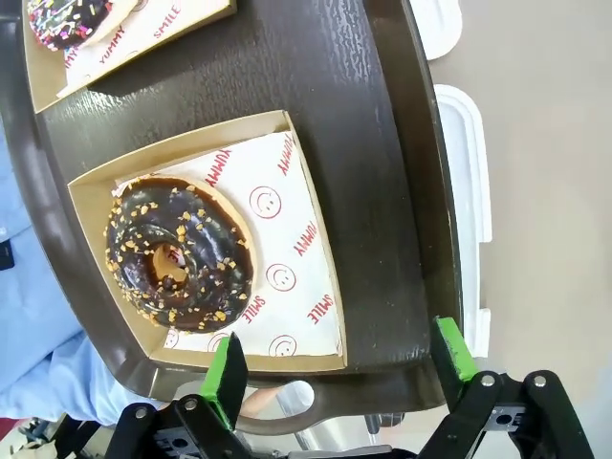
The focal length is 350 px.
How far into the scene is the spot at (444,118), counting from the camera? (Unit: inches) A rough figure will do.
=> 13 inches from the camera.
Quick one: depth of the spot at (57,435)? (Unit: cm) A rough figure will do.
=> I'd say 224 centimetres.
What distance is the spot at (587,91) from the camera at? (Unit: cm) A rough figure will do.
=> Estimated at 28 centimetres.
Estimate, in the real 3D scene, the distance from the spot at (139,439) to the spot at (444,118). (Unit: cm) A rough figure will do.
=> ~37 centimetres
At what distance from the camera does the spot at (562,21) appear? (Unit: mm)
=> Looks like 254 millimetres.
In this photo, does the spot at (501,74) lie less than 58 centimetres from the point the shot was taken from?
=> Yes
